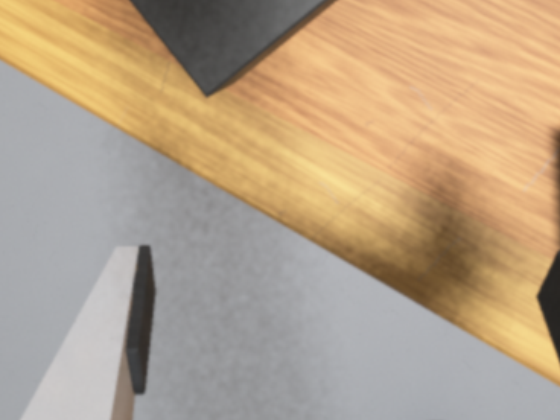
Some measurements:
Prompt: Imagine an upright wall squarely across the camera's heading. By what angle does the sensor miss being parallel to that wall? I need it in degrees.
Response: 75

